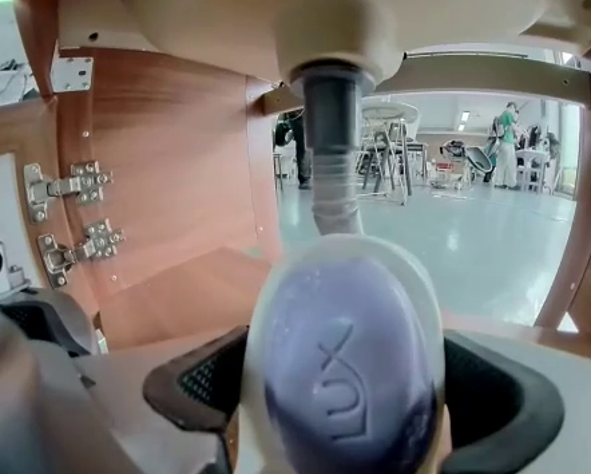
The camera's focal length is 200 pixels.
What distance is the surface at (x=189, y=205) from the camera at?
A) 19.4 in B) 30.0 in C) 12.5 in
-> C
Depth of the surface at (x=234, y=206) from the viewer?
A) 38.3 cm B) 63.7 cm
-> A
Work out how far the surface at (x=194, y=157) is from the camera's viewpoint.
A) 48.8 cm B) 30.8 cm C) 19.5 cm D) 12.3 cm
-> B
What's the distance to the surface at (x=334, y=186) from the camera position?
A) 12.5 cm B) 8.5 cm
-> A
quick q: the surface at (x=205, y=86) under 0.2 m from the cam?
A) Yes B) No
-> B
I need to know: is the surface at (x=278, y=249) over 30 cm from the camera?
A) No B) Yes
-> B
